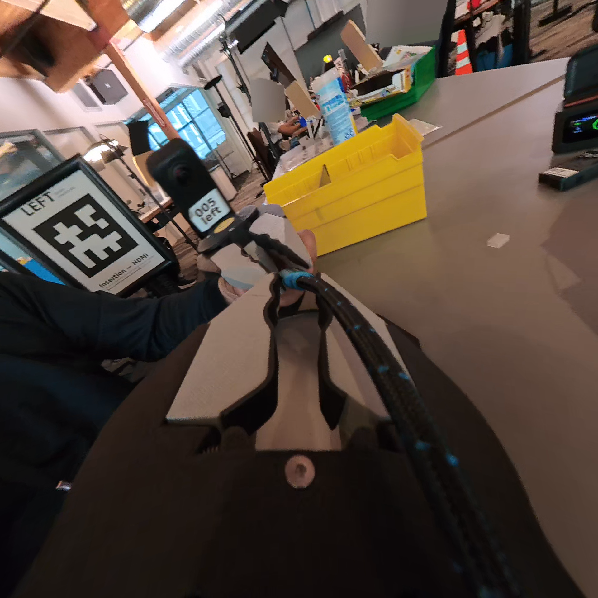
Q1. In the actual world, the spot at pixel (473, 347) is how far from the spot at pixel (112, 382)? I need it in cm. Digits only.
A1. 47.7

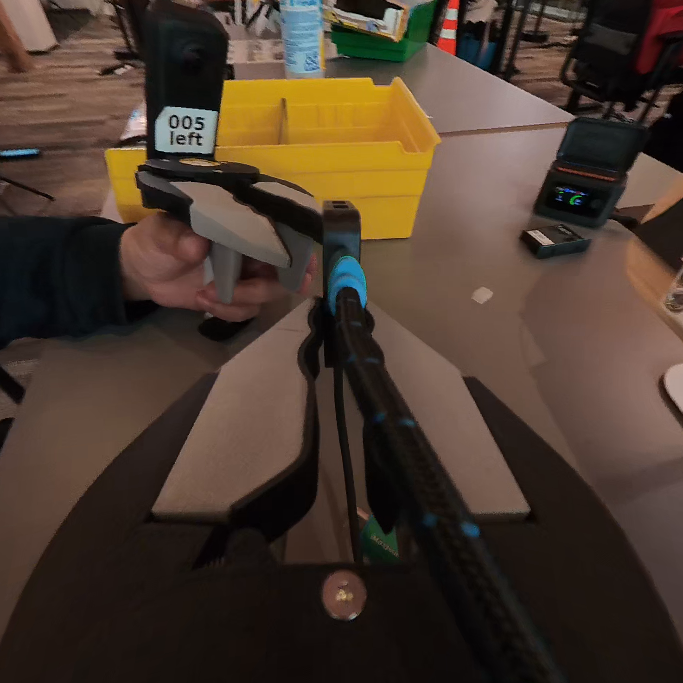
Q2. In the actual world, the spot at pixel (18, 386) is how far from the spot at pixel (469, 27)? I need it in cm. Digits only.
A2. 475.8

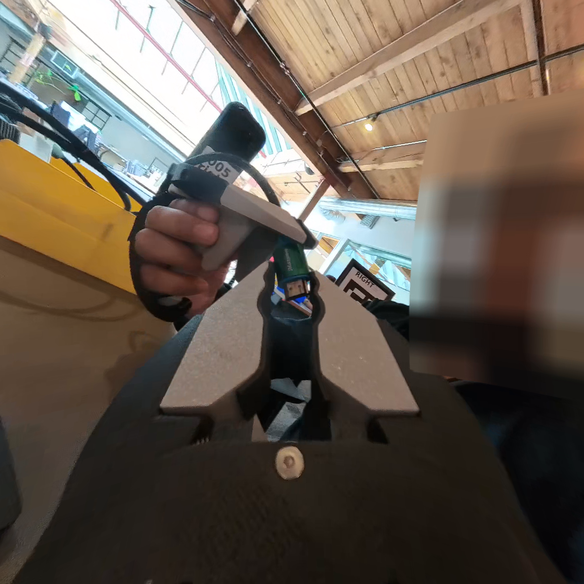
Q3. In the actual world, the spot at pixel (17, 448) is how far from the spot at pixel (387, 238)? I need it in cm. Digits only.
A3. 506.9

